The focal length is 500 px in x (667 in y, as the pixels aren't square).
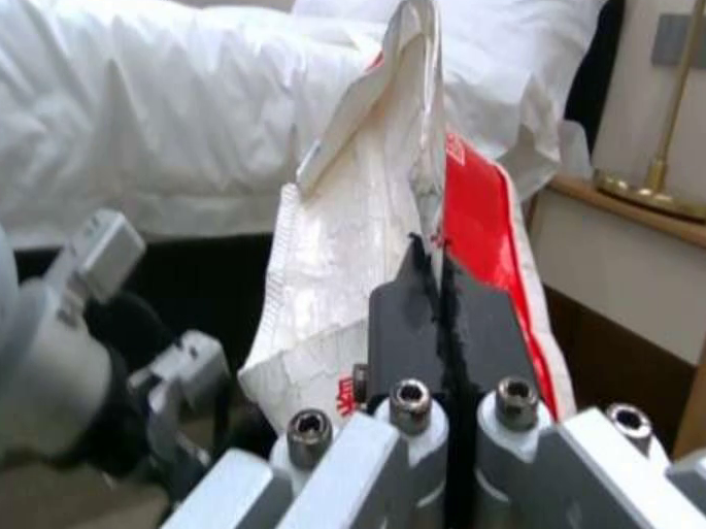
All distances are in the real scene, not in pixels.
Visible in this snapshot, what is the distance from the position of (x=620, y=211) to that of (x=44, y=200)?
0.886 m

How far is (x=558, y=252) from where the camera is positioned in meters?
0.982

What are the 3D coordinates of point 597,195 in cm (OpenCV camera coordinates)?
(46.3, -9.8, 91.8)

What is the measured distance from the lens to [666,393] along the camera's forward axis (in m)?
0.989

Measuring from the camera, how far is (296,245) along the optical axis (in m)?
0.179

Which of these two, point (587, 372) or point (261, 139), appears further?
point (587, 372)

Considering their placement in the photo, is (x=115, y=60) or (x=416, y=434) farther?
(x=115, y=60)

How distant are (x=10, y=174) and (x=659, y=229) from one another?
936mm

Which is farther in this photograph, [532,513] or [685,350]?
[685,350]

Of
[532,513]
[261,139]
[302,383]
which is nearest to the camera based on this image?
[532,513]

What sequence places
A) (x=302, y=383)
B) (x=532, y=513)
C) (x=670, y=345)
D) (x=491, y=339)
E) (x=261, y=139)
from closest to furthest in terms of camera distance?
(x=532, y=513)
(x=491, y=339)
(x=302, y=383)
(x=261, y=139)
(x=670, y=345)

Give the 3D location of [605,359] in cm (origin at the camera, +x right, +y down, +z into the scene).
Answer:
(57.4, 16.2, 109.4)

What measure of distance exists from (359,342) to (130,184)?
0.561 m

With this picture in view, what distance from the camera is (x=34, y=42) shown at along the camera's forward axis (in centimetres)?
55.7

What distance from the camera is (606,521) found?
0.067 meters

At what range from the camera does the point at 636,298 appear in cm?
85.9

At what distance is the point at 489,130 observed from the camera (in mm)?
900

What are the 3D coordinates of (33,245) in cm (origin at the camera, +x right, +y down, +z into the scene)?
(-36.6, -1.6, 59.8)

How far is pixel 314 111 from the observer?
29.84 inches

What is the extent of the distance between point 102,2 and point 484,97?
605mm

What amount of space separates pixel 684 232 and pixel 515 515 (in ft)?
2.896

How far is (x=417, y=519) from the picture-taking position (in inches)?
3.50

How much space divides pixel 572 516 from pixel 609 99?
4.686ft
